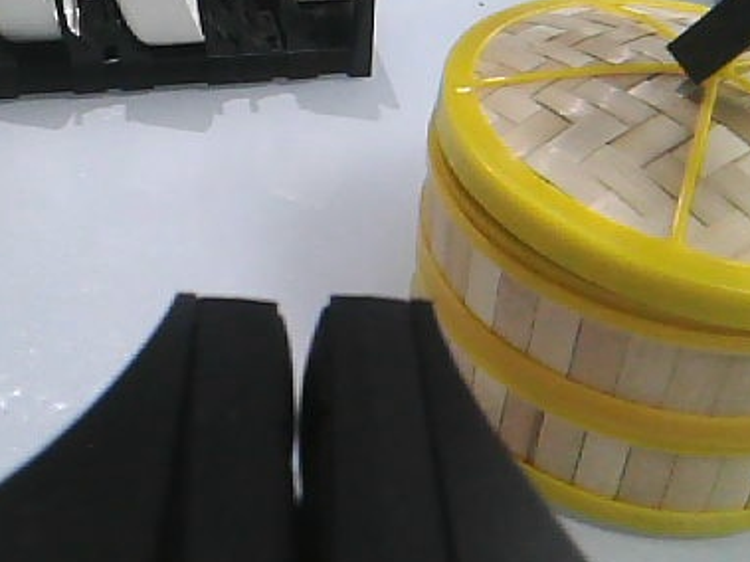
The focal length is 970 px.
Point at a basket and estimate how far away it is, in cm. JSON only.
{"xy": [675, 274], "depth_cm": 33.9}
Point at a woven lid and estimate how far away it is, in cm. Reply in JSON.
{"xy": [749, 202], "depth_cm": 36.2}
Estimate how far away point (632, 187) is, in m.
0.369
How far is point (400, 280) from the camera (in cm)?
54.2
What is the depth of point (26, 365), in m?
0.485
